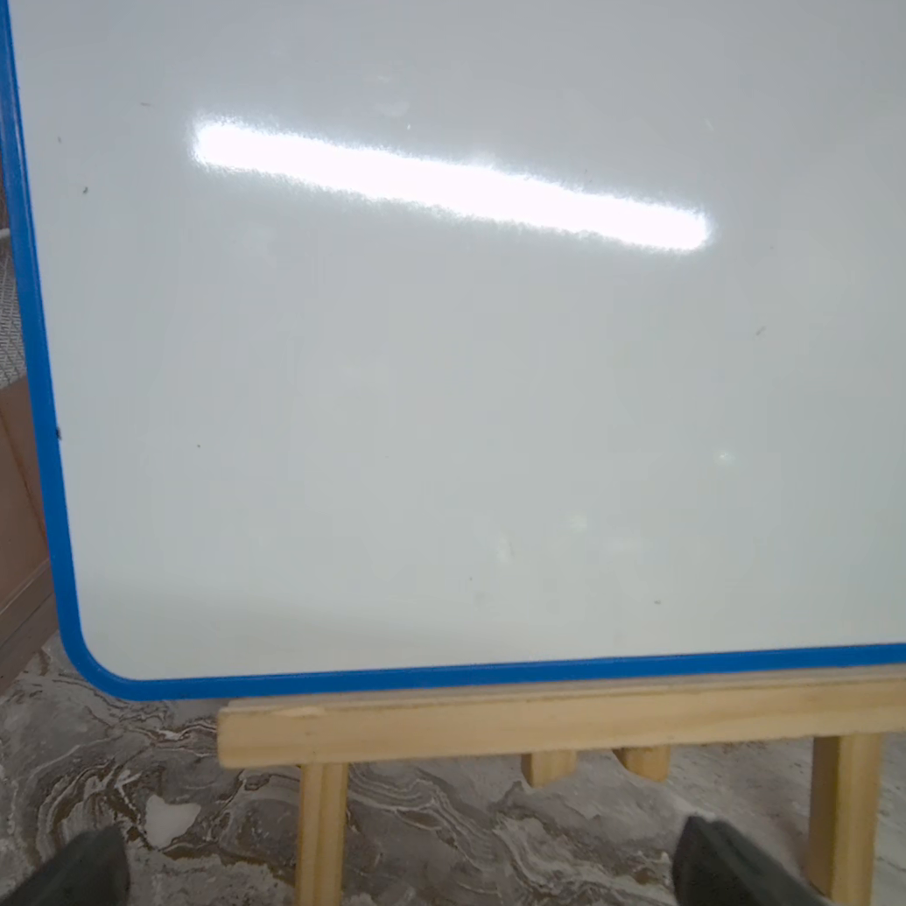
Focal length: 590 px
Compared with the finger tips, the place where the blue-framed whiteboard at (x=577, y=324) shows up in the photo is higher.
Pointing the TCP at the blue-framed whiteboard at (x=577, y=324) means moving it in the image up.
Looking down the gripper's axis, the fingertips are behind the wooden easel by 2.0 in.
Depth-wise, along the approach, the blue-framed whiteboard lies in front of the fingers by 2.9 in.
